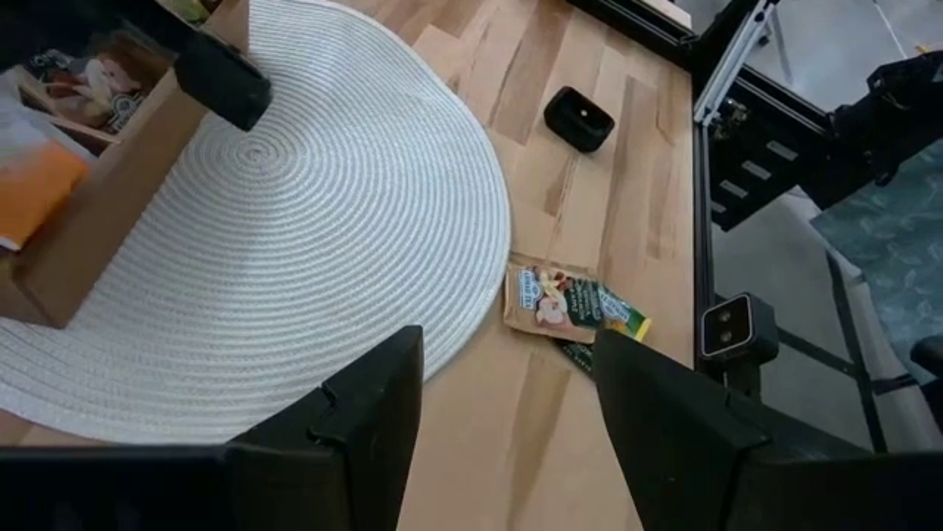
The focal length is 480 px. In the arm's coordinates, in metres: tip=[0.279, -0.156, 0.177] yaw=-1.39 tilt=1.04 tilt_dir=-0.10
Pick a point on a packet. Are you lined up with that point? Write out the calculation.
Packet: pixel (562, 304)
Where the gripper would land, going straight down: (350, 490)
Gap right in the picture ~ 0.125 m
Gap up in the picture ~ 0.127 m
Picture right, in the arm's axes = (cos(yaw), sin(yaw)) = (cos(-1.39), sin(-1.39)) = (0.180, -0.984)
Picture up, in the arm's axes = (-sin(yaw), cos(yaw)) = (0.984, 0.180)
Move = gap right * picture right + gap up * picture up = 0.125 * (0.180, -0.984) + 0.127 * (0.984, 0.180) = (0.147, -0.100) m
Target = tip + move = (0.279, -0.156) + (0.147, -0.100) = (0.426, -0.256) m
Length of the move = sqrt(0.147**2 + (-0.100)**2) = 0.178 m
Lined up (within 0.02 m)? 0.178 >= 0.02, so no
